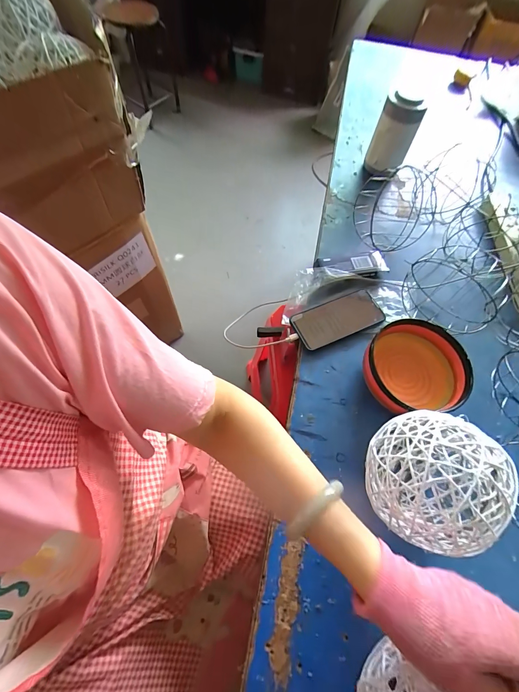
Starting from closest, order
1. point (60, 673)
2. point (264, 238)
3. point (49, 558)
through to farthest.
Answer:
point (49, 558)
point (60, 673)
point (264, 238)

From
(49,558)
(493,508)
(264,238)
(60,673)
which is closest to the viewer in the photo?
(49,558)

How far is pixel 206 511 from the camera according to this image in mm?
490

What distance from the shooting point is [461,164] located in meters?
0.714

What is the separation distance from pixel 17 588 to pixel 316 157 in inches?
99.46

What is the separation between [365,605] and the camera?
0.790 feet

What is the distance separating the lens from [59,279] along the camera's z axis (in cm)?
18.6

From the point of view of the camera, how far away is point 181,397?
0.879 ft

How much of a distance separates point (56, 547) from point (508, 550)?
0.540m

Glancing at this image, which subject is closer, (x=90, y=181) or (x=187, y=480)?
(x=187, y=480)

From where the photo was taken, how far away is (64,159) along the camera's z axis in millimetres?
568

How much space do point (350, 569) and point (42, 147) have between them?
752mm

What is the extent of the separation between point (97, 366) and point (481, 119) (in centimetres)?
148.7

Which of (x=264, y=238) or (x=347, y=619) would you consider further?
(x=264, y=238)

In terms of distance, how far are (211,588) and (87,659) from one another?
19.1 centimetres

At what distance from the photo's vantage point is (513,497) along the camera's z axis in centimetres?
31.3

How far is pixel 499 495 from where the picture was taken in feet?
0.998

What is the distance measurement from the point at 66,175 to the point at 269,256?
41.27 inches

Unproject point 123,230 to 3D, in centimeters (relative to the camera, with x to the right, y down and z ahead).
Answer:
(-34.2, -28.9, 76.6)

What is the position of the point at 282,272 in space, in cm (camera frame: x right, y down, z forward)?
(11.7, -36.7, 153.1)

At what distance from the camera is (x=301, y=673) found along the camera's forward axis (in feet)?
1.124

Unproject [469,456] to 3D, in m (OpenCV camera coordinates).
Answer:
(0.217, 0.114, 0.315)
